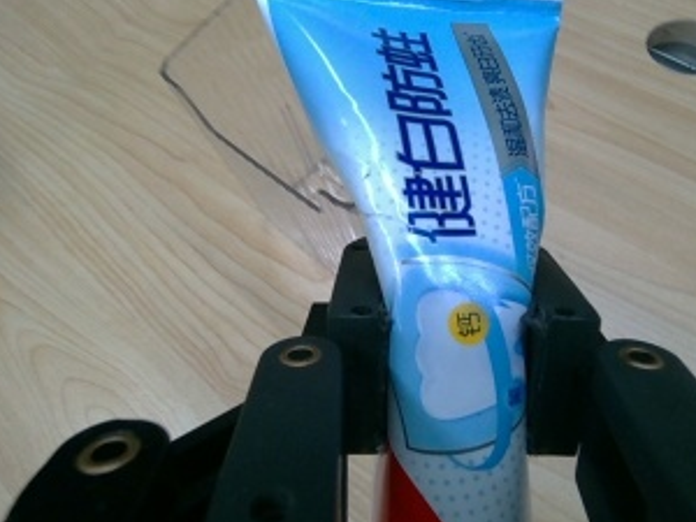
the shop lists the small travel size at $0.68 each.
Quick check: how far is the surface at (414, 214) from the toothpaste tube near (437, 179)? 0.7 cm.
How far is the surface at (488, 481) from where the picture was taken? 7.7 cm.
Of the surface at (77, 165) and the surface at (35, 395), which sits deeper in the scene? The surface at (77, 165).
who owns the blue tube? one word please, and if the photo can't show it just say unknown unknown
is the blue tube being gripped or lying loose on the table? it's being gripped between the black jaws.
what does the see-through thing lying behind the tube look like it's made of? it looks like it's made of clear plastic.
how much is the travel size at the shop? it's $0.68 each.
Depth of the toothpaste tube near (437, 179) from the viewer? 8.2 cm.
